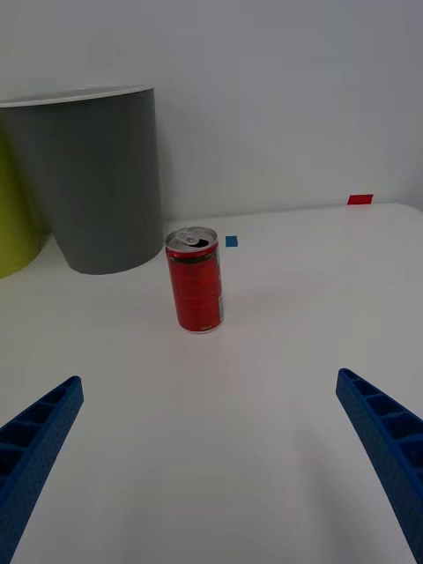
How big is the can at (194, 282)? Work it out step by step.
True span: about 10.8 cm
Edge pixels: (189, 227), (200, 331)
Apparent span = sqrt((200 - 189)^2 + (331 - 227)^2) = 105 px
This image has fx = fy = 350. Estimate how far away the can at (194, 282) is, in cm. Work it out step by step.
Distance = focal length * true span / apparent span = 350 * 10.8 / 105 = 36.0 cm
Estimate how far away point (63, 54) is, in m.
0.500
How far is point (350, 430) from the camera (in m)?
0.262
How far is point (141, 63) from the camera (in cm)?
50.9
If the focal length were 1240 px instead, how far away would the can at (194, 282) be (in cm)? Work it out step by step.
Distance = focal length * true span / apparent span = 1240 * 10.8 / 105 = 127.5 cm
